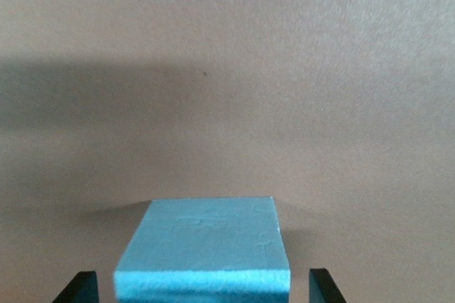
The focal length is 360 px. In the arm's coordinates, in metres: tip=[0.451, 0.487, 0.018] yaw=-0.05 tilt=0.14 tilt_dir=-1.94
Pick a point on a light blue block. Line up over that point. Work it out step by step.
Light blue block: at (202, 272)
Spot straight below the gripper: (204, 274)
Error right in the picture ≈ 0.003 m
Error up in the picture ≈ 0.030 m
Picture right, in the arm's axes = (cos(yaw), sin(yaw)) = (cos(-0.05), sin(-0.05)) = (0.999, -0.050)
Picture up, in the arm's axes = (-sin(yaw), cos(yaw)) = (0.050, 0.999)
Move = error right × picture right + error up × picture up = 0.003 × (0.999, -0.050) + 0.030 × (0.050, 0.999) = (0.004, 0.030) m
Target = tip + move = (0.451, 0.487) + (0.004, 0.030) = (0.455, 0.517) m
Length of the move = √(0.004² + 0.030²) = 0.030 m
Lined up before moving (within 0.02 m)? 0.030 ≥ 0.02, so no
